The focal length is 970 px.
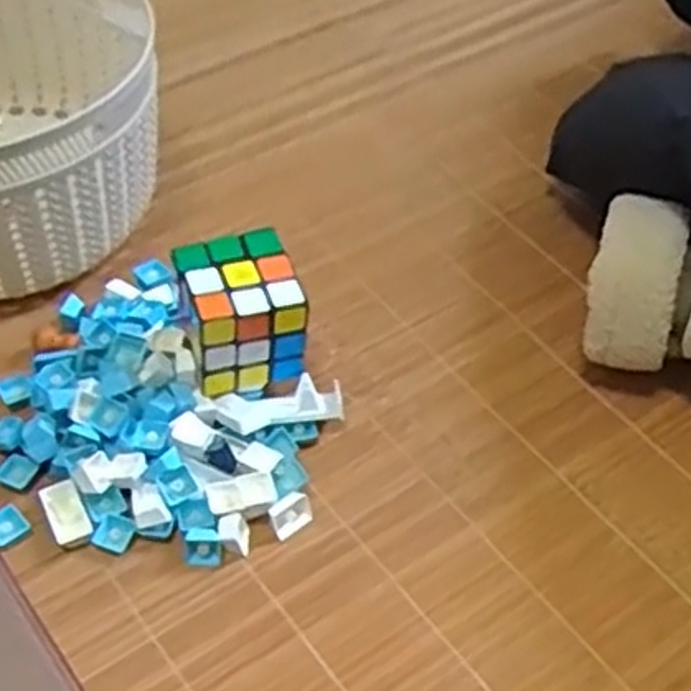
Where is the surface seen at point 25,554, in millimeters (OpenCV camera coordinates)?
(-162, 106, 481)

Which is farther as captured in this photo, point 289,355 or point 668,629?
point 289,355

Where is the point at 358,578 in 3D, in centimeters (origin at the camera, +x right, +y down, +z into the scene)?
(0.7, 12.0, 48.6)

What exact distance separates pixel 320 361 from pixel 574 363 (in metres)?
0.154

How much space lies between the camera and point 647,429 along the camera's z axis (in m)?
0.559

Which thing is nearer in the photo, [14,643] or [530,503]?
[14,643]

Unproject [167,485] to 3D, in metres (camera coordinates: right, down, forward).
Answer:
(-0.092, 0.073, 0.497)

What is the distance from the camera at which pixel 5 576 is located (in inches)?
18.60

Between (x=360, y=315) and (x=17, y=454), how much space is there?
22.2 centimetres

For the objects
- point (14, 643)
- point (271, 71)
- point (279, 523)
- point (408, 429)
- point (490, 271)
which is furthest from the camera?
point (271, 71)

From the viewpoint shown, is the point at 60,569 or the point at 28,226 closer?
the point at 60,569

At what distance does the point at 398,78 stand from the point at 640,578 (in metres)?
0.436

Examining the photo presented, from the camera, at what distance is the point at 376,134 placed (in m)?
0.721

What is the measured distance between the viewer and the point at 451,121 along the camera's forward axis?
0.737m

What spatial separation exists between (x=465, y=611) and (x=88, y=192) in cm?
30.7

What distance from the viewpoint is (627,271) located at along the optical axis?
534 millimetres

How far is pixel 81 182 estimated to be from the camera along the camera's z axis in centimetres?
54.3

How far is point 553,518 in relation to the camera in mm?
514

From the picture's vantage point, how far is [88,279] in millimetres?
604

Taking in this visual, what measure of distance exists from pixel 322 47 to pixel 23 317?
0.339 metres

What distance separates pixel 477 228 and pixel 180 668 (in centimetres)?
36.5

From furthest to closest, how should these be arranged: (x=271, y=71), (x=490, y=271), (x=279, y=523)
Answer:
(x=271, y=71) → (x=490, y=271) → (x=279, y=523)

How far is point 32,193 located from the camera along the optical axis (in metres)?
0.525
